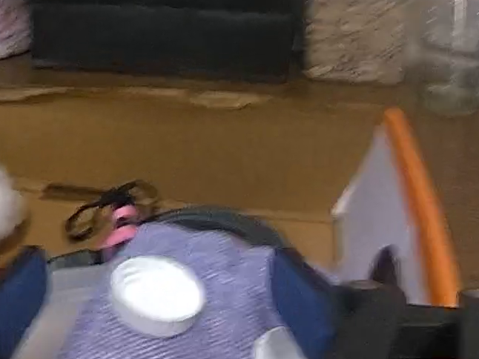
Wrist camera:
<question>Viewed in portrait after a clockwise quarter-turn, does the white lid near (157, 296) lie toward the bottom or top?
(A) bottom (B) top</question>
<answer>(B) top</answer>
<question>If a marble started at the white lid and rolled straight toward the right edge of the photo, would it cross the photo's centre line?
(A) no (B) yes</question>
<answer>(B) yes</answer>
